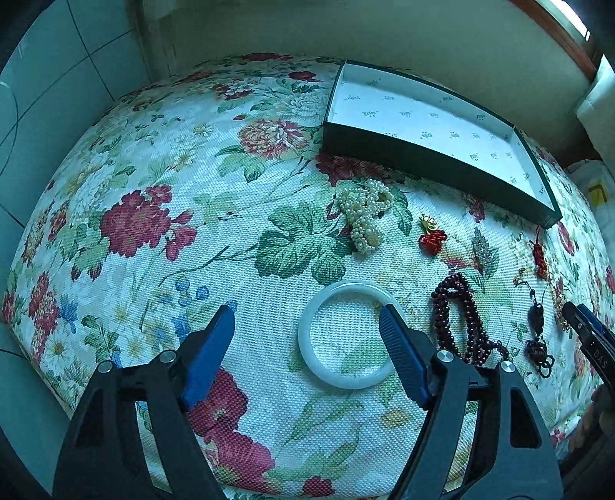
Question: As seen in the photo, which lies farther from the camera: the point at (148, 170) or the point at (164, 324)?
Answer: The point at (148, 170).

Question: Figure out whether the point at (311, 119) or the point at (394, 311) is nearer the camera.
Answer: The closer one is the point at (394, 311).

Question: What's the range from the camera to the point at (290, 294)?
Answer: Its depth is about 15.1cm.

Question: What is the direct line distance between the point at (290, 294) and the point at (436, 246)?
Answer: ~11.6cm

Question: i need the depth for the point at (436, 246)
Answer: Around 16.5cm.

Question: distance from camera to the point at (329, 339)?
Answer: That's 13.9cm.

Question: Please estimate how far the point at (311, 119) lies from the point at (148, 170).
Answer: They're about 18.6cm apart.

